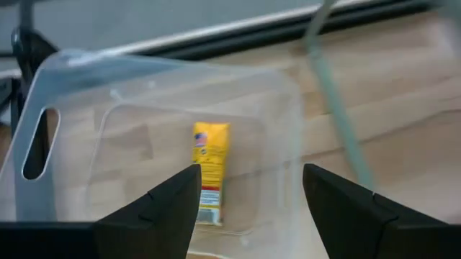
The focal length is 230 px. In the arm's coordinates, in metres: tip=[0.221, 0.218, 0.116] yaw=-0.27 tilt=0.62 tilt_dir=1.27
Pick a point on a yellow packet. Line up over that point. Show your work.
Yellow packet: pixel (210, 132)
Where the gripper would land: (240, 185)
Error right in the image ≈ -0.029 m
Error up in the image ≈ 0.047 m
Image right, in the arm's axes = (cos(yaw), sin(yaw)) = (cos(-0.27), sin(-0.27)) = (0.964, -0.267)
Image up, in the arm's axes = (-sin(yaw), cos(yaw)) = (0.267, 0.964)
Move = error right × image right + error up × image up = -0.029 × (0.964, -0.267) + 0.047 × (0.267, 0.964) = (-0.015, 0.053) m
New position = tip + move = (0.221, 0.218) + (-0.015, 0.053) = (0.206, 0.271) m
Distance to move = √((-0.015)² + 0.053²) = 0.055 m
Lined up before the move (within 0.02 m)? 0.055 ≥ 0.02, so no
